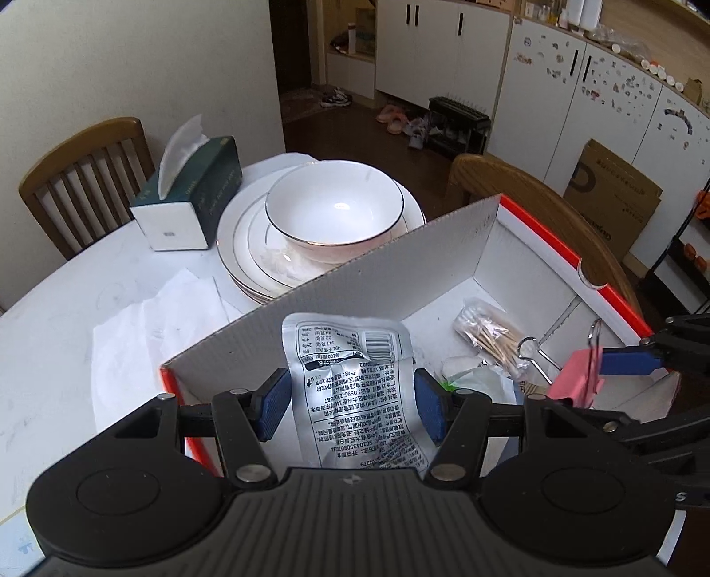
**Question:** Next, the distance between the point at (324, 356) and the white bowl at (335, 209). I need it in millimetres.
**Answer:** They're about 182 millimetres apart.

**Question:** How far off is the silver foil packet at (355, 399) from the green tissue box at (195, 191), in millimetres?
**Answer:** Straight line: 281 millimetres.

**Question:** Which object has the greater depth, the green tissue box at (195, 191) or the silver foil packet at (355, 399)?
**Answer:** I'd go with the green tissue box.

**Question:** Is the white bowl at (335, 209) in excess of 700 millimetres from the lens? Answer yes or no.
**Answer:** No.

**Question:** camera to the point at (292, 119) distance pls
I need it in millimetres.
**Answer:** Around 2215 millimetres.

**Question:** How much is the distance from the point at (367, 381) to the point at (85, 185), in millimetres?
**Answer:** About 1086 millimetres.

